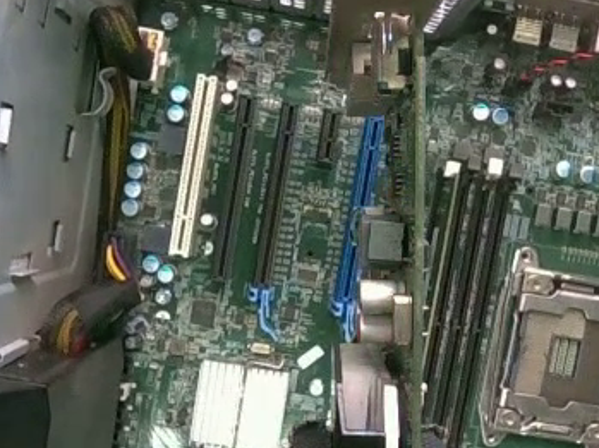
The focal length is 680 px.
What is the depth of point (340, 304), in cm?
32.9
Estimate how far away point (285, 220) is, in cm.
33.1
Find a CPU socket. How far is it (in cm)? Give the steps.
Position in the image: (567, 330)
Endpoints: (549, 437), (576, 275)
Size in the image = sqrt((576 - 549)**2 + (437 - 275)**2) = 164 px
Actual size ~ 8.3 cm
Depth = focal length * actual size / size in the image = 680 * 8.3 / 164 = 34.4 cm
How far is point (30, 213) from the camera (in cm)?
24.2
